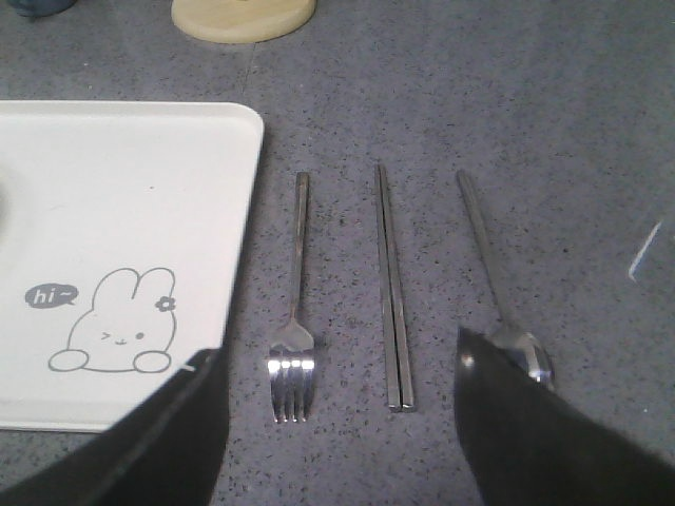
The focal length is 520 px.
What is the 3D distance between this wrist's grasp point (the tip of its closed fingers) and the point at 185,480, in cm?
4.1

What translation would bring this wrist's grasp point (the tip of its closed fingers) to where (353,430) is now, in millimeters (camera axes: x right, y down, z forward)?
(7, 64, 146)

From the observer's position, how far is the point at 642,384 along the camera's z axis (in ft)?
0.899

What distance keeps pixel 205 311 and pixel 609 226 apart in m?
0.265

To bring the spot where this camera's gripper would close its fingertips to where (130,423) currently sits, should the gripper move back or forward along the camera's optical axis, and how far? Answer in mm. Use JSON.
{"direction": "back", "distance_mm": 34}

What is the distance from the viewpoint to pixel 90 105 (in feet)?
1.408

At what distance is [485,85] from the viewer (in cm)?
45.0

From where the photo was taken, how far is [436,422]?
26.5 cm

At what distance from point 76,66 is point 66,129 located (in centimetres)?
10.0

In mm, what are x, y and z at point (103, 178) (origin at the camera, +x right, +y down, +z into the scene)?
(-170, -46, 386)

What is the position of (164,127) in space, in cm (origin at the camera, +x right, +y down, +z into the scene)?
(-13.8, -9.2, 42.4)

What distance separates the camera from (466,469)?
0.249 m

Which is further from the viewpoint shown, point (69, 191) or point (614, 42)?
point (614, 42)

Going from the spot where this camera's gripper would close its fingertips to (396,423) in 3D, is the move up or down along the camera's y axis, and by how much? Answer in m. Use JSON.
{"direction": "down", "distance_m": 0.061}

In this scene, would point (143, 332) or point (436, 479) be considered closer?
point (436, 479)

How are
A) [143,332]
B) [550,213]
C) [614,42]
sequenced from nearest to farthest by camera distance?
[143,332] → [550,213] → [614,42]

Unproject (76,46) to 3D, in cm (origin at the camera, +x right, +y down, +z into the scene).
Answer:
(-25.2, -18.9, 51.2)

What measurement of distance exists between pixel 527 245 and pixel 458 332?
0.274 ft

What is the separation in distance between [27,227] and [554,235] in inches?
13.87

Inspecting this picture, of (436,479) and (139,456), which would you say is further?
(436,479)

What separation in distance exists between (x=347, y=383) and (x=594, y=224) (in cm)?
19.8

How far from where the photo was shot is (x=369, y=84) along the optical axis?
45.8 cm

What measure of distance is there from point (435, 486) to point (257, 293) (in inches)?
5.70

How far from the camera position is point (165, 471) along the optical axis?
79 mm

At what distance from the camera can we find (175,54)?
0.498 m

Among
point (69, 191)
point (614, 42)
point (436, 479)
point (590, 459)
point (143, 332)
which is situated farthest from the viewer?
point (614, 42)

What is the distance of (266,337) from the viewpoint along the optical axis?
0.298 metres
